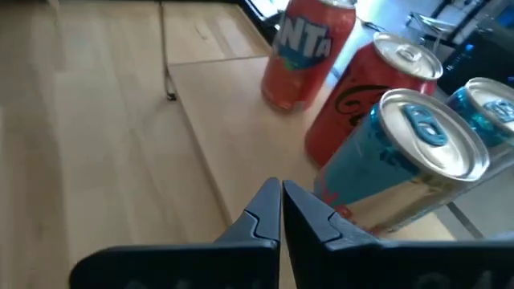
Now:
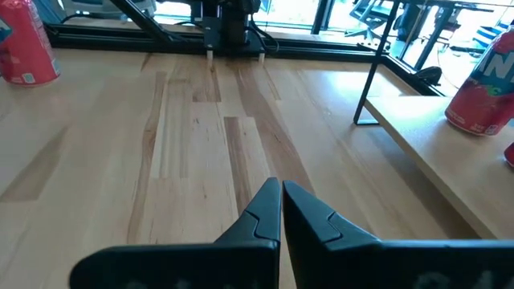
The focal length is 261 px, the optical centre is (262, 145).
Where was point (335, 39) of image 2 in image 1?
out of view
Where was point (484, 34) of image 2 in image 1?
out of view
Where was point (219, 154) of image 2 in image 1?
out of view
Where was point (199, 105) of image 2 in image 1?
out of view
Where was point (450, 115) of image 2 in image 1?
[263, 87]
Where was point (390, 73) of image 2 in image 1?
[243, 17]
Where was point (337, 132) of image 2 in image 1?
[137, 116]
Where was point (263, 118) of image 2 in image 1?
[21, 105]
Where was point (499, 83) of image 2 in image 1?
[294, 56]
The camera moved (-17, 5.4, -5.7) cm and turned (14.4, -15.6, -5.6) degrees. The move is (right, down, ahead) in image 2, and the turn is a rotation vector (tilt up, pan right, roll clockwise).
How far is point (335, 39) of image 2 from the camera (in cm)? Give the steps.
Same point in image 1: out of view, so can't triangulate
Depth: about 67.5 cm
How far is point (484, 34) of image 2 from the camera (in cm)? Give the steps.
Same point in image 1: out of view, so can't triangulate
Depth: about 371.5 cm
